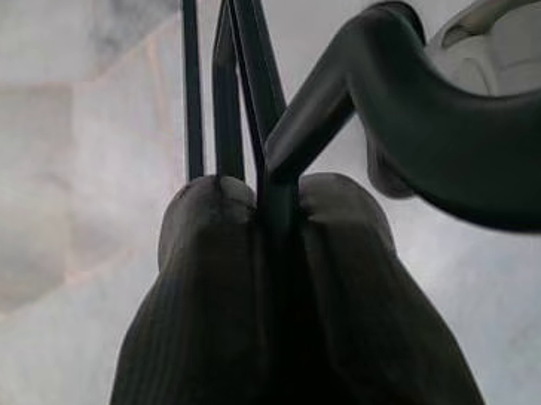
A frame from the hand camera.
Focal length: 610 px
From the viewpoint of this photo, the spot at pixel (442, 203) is 70 millimetres away.
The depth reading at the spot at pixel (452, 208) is 69 millimetres.
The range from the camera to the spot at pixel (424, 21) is 603 millimetres.
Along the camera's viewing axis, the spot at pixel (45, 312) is 708 millimetres out.
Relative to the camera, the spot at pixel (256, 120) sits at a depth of 95 millimetres.
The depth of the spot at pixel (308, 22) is 603 millimetres.
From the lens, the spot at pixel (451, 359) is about 69 millimetres away.
